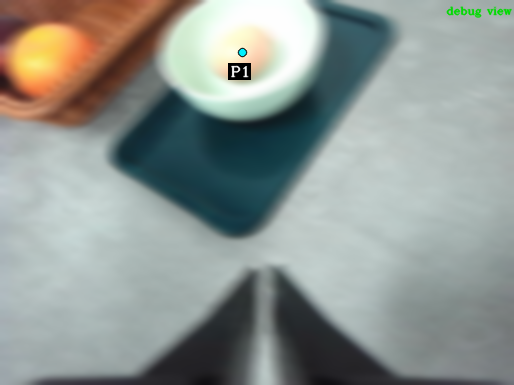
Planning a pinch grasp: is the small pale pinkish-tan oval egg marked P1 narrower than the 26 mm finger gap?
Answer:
No
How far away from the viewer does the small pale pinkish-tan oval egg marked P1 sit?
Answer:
Depth: 321 mm.
